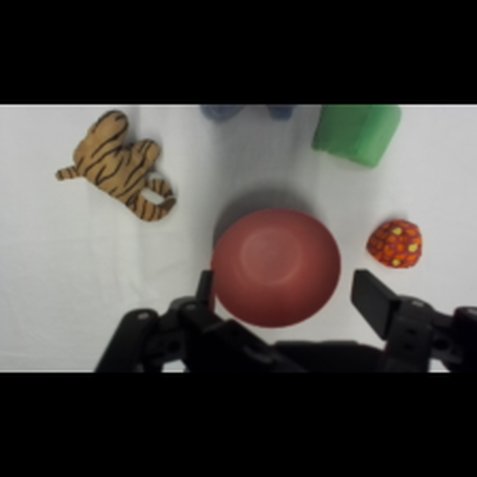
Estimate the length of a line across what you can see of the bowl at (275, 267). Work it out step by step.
True span ≈ 17.3 cm
Edge pixels: (214, 268), (339, 268)
Apparent span = 339 - 214 = 125 px
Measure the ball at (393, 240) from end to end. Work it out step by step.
True span ≈ 6.6 cm
Edge pixels: (393, 220), (393, 267)
Apparent span = 267 - 220 = 47 px
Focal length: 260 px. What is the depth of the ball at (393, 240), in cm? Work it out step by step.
Distance = focal length × true span / apparent span = 260 × 6.6 / 47 = 36.5 cm
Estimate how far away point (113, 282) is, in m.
0.413
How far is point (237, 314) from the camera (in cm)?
36.8
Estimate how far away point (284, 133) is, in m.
0.353
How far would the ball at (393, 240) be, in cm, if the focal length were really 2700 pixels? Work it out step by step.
Distance = focal length × true span / apparent span = 2700 × 6.6 / 47 = 379.1 cm
